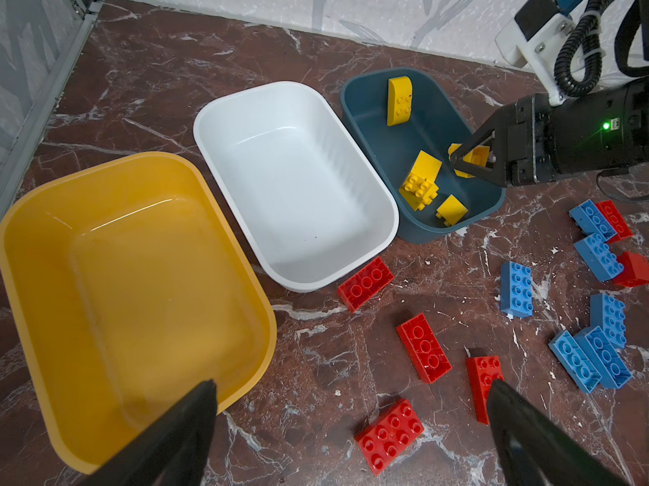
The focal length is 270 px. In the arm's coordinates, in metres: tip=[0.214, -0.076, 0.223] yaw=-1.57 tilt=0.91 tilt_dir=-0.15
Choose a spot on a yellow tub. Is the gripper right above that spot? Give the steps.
Yellow tub: pixel (132, 269)
Spot straight below the gripper: (308, 384)
Error right in the picture: about -0.194 m
Error up in the picture: about 0.104 m
Picture right, in the arm's axes = (cos(yaw), sin(yaw)) = (cos(-1.57), sin(-1.57)) = (0.001, -1.000)
Picture up, in the arm's axes = (-sin(yaw), cos(yaw)) = (1.000, 0.001)
Move = error right * picture right + error up * picture up = -0.194 * (0.001, -1.000) + 0.104 * (1.000, 0.001) = (0.104, 0.194) m
Target = tip + move = (0.214, -0.076) + (0.104, 0.194) = (0.318, 0.118) m
Distance to move = sqrt(0.104^2 + 0.194^2) = 0.220 m
Lined up (within 0.02 m)? 0.220 >= 0.02, so no
